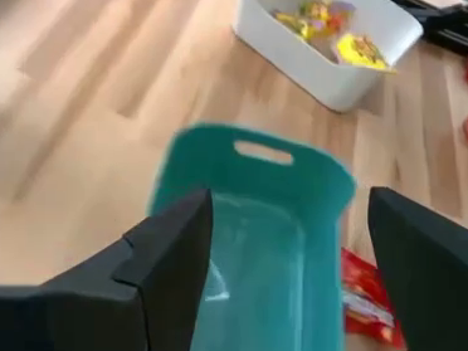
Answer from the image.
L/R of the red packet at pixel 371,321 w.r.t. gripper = right
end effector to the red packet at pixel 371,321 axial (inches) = 6.1
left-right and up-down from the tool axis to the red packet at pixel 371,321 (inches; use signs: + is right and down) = [3.1, 7.6]
